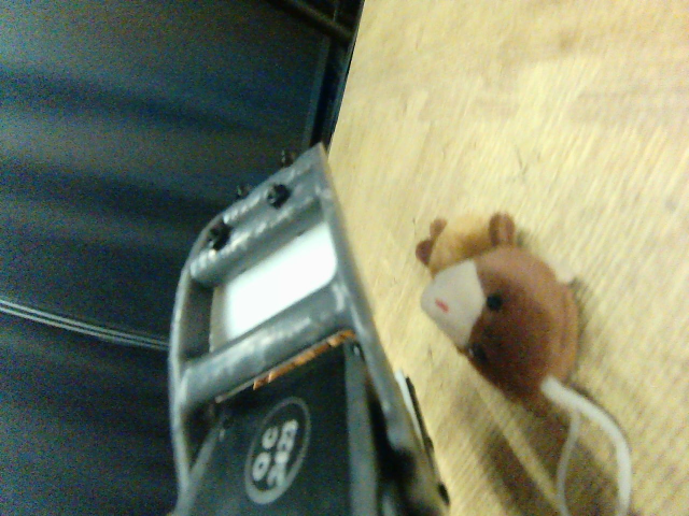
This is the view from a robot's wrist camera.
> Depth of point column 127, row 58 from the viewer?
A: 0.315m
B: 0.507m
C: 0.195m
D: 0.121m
B: 0.507m
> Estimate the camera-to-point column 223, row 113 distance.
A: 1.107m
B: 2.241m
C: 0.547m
C: 0.547m
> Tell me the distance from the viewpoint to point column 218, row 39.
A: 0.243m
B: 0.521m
B: 0.521m
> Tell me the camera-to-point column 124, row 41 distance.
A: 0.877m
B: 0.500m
B: 0.500m
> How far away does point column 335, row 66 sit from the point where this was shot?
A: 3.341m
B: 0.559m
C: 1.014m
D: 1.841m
B: 0.559m
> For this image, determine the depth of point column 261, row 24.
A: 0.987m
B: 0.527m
B: 0.527m
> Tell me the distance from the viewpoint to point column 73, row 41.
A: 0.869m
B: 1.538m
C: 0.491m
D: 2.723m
C: 0.491m
